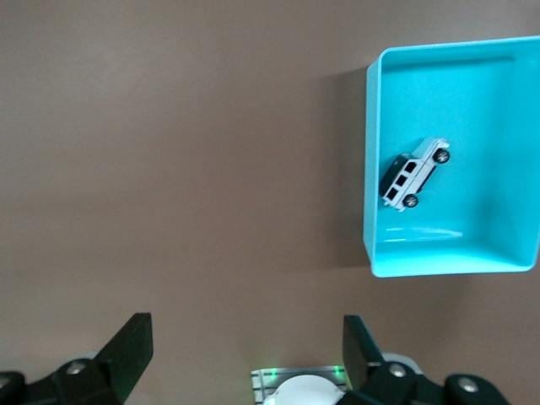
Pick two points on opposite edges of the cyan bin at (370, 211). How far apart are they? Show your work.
Real span ≈ 33.0 cm
Opposite edges: (451, 43), (451, 273)
Span in pixels = 273 - 43 = 230 px
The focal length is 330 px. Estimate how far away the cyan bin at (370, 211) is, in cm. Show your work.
Depth = focal length × real span / span in pixels = 330 × 33.0 / 230 = 47.3 cm
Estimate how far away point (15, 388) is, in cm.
9.8
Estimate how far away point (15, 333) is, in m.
0.67
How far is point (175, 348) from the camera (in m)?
0.67
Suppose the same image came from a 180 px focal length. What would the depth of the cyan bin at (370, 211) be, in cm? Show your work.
Depth = focal length × real span / span in pixels = 180 × 33.0 / 230 = 25.8 cm
